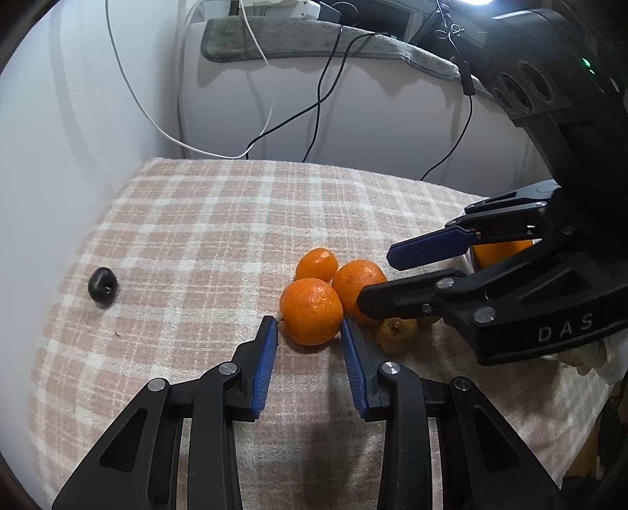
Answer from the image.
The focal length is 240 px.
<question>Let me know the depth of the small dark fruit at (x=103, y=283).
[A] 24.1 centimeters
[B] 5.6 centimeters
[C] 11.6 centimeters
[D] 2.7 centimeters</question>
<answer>[C]</answer>
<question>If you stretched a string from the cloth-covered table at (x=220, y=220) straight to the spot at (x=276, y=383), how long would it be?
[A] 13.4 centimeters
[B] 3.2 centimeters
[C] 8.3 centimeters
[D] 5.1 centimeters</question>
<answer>[A]</answer>
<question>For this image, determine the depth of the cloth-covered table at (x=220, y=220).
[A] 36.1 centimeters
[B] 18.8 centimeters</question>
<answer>[B]</answer>
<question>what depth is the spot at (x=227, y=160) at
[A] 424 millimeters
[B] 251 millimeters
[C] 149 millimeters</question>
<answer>[B]</answer>
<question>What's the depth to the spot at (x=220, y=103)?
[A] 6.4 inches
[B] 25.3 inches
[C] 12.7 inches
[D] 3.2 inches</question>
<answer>[C]</answer>
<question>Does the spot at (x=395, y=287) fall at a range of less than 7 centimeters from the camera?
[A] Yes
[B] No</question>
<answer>[B]</answer>
